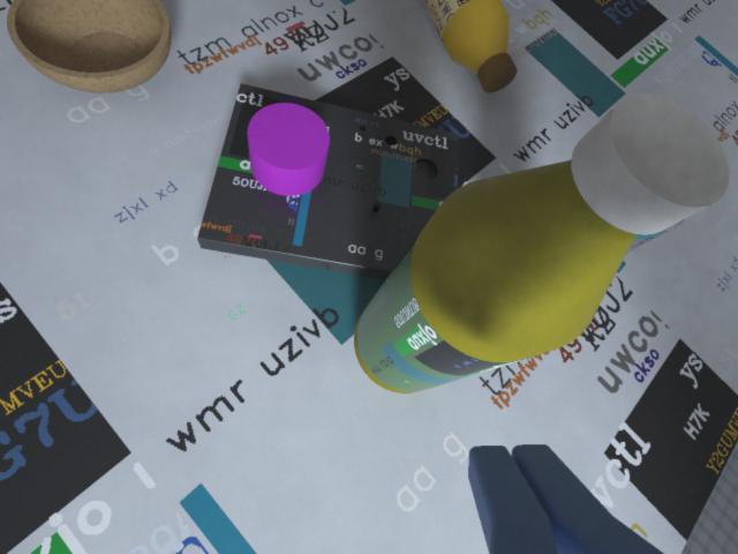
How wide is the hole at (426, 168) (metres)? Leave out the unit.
0.02
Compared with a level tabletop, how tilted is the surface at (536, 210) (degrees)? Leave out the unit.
64
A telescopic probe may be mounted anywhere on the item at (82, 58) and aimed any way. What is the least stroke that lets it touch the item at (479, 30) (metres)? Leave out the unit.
0.22
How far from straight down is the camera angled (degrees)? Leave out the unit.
24
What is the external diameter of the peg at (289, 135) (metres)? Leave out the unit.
0.05
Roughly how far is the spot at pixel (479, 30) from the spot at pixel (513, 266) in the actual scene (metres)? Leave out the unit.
0.30
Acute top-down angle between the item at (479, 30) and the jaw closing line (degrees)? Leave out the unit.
73
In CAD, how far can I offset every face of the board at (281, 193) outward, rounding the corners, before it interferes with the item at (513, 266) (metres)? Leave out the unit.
0.01
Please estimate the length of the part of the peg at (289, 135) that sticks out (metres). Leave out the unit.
0.03
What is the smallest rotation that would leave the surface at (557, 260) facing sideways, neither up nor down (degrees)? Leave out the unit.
26
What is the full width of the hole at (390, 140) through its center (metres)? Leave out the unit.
0.01
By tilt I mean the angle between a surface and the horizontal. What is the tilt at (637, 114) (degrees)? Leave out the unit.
0
